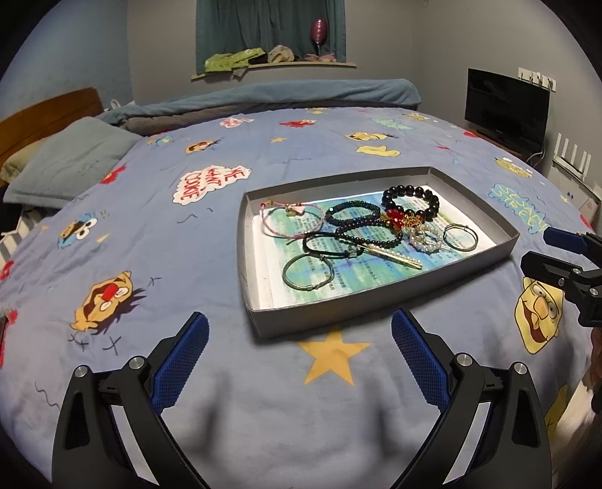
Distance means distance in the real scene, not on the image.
distance from the spot at [155, 167] to the spot at [446, 288]? Roughly is fine.
Approx. 67 centimeters
Tell me how far into the scene the spot at [446, 288] sits, measured from the camera. Roughly is fine.
Approx. 18 centimeters
Going by depth from the camera, is the spot at [484, 191] the nearer one relative to the spot at [155, 167]? True or false?
True
